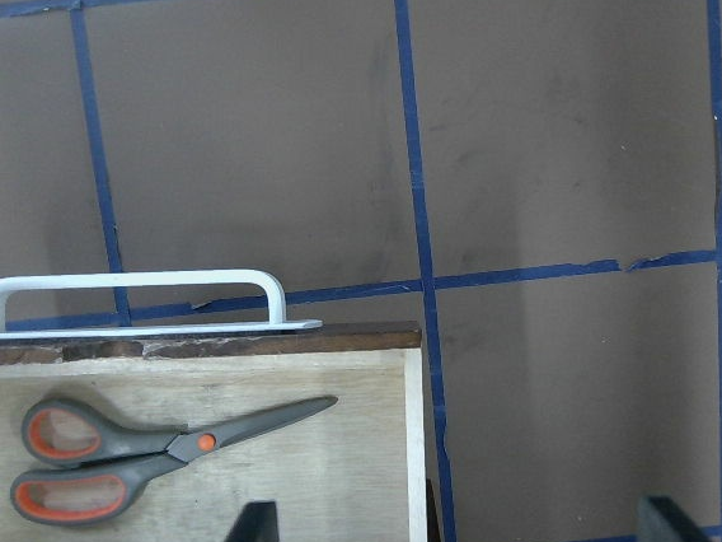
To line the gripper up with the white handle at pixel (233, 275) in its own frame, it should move 10.9 centimetres left and 5.3 centimetres up.
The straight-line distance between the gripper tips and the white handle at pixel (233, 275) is 20.8 centimetres.
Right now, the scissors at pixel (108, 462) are 26.9 centimetres from the gripper tips.
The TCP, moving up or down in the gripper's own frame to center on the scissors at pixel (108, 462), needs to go 5.8 centimetres down.
